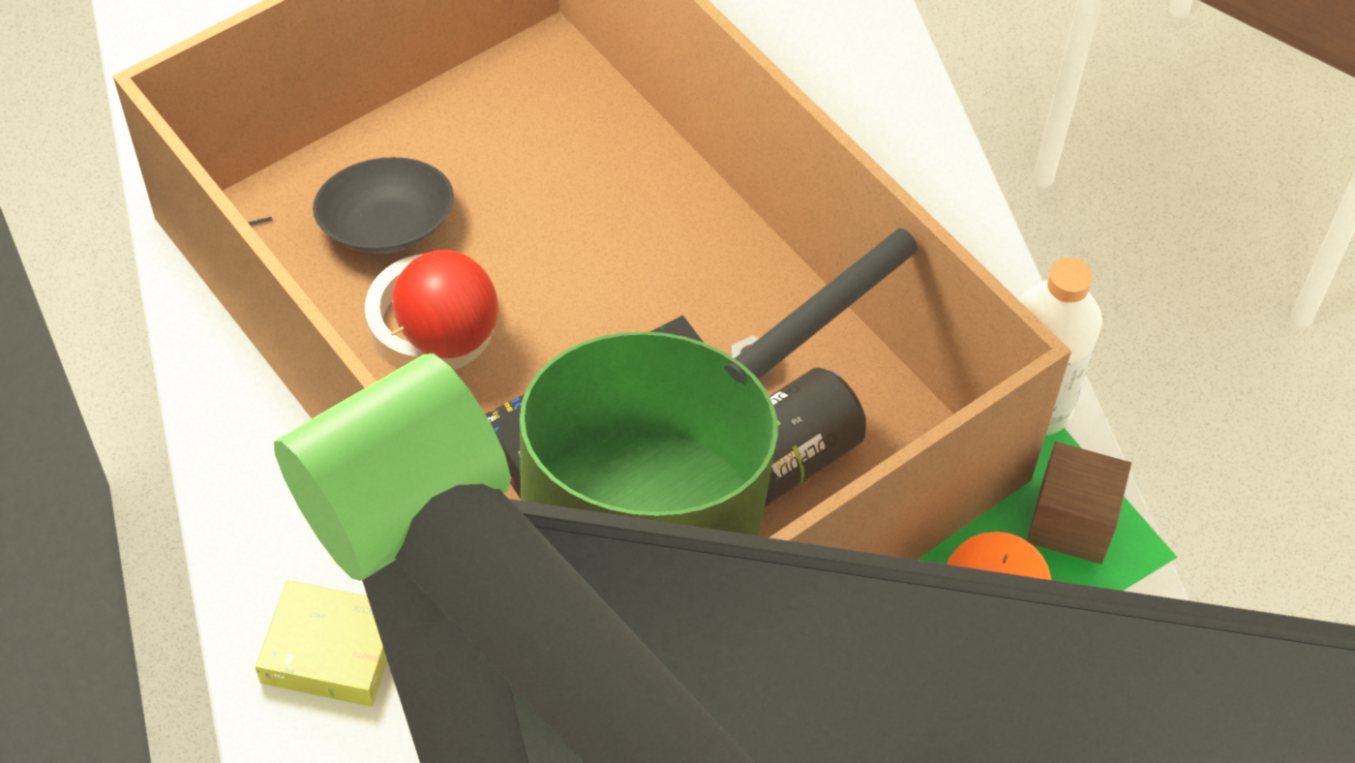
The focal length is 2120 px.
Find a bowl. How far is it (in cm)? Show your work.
Pixel: (383, 204)
Edge pixels: (313, 205), (451, 205)
Size in the image = 451 - 313 = 138 px
Physical size ~ 10.9 cm
Depth = focal length * physical size / size in the image = 2120 * 10.9 / 138 = 167.4 cm
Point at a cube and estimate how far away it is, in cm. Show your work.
Pixel: (1079, 503)
Edge pixels: (1065, 553), (1093, 452)
Size in the image = sqrt((1093 - 1065)**2 + (553 - 452)**2) = 105 px
Physical size ~ 7.6 cm
Depth = focal length * physical size / size in the image = 2120 * 7.6 / 105 = 153.4 cm
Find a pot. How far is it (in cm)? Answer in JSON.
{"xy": [674, 415], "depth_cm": 150.2}
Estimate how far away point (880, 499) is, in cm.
140.3
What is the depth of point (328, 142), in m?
1.74
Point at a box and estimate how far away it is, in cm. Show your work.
Pixel: (323, 645)
Edge pixels: (314, 694), (336, 590)
Size in the image = sqrt((336 - 314)**2 + (694 - 590)**2) = 106 px
Physical size ~ 7.4 cm
Depth = focal length * physical size / size in the image = 2120 * 7.4 / 106 = 148.0 cm
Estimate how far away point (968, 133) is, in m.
1.77
